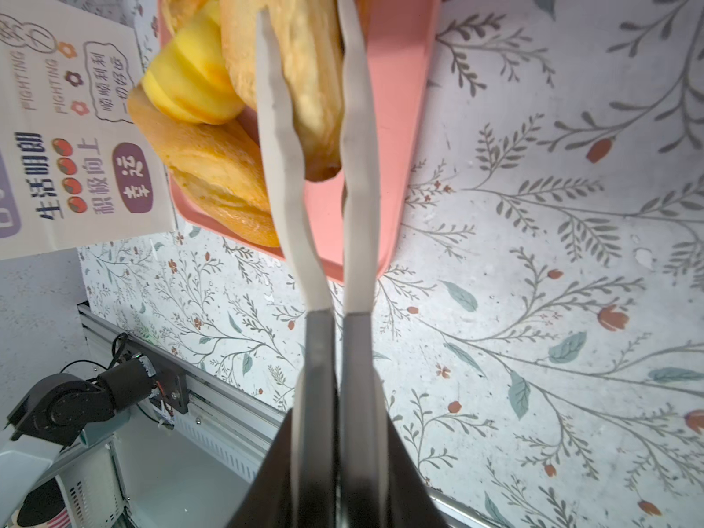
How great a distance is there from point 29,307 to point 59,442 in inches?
14.22

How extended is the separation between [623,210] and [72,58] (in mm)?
445

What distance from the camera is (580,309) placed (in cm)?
16.6

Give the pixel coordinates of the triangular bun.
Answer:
(316, 128)

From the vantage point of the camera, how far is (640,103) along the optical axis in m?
0.137

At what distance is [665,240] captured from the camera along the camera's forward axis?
143mm

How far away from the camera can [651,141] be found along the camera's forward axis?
0.452 feet

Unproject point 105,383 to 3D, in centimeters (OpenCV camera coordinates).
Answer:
(-34.8, 15.7, 40.3)

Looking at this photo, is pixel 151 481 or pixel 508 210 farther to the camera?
pixel 151 481

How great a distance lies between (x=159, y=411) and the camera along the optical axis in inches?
20.00

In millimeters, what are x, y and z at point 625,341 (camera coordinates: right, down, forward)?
(140, 37, 159)

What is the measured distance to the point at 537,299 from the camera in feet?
0.574

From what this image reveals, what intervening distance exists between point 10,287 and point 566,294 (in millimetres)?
846

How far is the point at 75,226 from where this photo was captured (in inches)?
10.55

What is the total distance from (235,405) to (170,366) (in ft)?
0.443

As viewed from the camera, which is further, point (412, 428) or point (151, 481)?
point (151, 481)

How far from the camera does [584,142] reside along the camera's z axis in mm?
149

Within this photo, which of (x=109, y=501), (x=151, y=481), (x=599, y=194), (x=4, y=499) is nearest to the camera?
(x=599, y=194)
